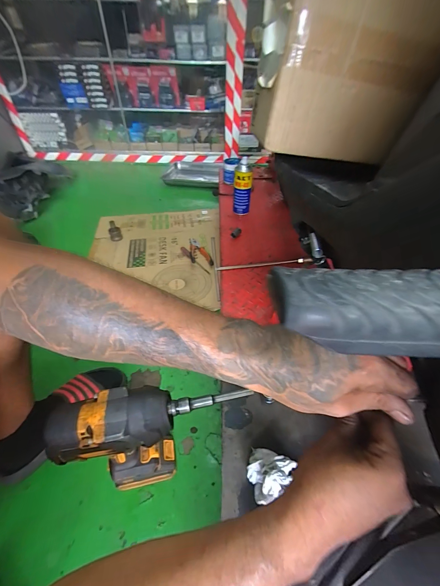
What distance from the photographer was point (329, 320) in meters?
0.080

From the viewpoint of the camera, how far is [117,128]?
1.770 m

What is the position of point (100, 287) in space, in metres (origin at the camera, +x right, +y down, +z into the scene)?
(-0.102, -0.005, 0.217)

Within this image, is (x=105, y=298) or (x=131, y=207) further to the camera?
(x=131, y=207)

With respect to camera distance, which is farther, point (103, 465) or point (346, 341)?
point (103, 465)

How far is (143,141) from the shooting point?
1.793m

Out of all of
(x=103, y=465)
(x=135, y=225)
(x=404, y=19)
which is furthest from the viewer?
(x=135, y=225)

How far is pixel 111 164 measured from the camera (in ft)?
5.918

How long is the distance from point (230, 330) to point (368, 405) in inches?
4.89

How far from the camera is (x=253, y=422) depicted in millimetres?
448

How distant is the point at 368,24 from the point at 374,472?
442 millimetres

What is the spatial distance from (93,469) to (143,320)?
19.05 inches

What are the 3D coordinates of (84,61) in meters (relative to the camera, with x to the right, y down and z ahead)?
(-0.764, -1.302, 1.441)

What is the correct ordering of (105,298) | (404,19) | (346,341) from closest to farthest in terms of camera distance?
1. (346,341)
2. (105,298)
3. (404,19)

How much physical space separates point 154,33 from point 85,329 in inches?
74.83

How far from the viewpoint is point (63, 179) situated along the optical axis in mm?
1484

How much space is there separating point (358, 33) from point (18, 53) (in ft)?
6.953

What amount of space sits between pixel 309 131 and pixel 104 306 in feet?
1.144

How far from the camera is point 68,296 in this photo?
0.681 feet

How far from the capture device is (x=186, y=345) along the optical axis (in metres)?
0.210

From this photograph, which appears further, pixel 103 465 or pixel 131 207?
pixel 131 207

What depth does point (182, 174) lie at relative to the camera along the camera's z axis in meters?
1.721

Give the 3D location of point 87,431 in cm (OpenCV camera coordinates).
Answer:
(-16.7, 17.4, 32.2)
